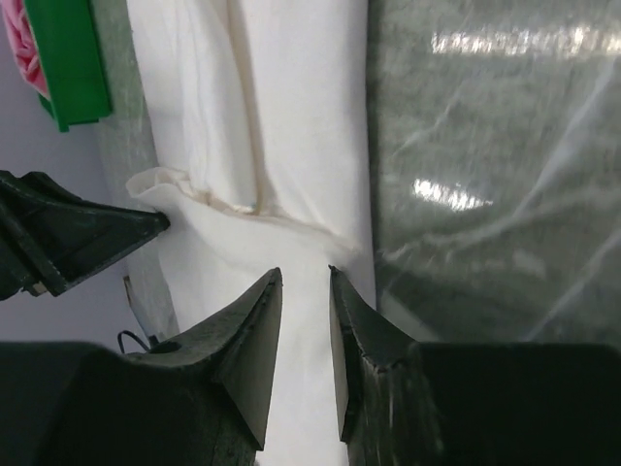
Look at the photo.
depth reading for the spot at pixel [287, 310]: 7.6 inches
the spot at pixel [555, 216] depth: 3.6 inches
the spot at pixel [53, 263] z distance from camera: 11.3 inches
deeper of the spot at pixel [323, 197] and the spot at pixel [285, 247]: the spot at pixel [285, 247]
deeper object, the spot at pixel [602, 431] vs the spot at pixel [545, 42]: the spot at pixel [545, 42]
true distance the spot at pixel [285, 247] to the spot at pixel [287, 310]: 1.4 inches
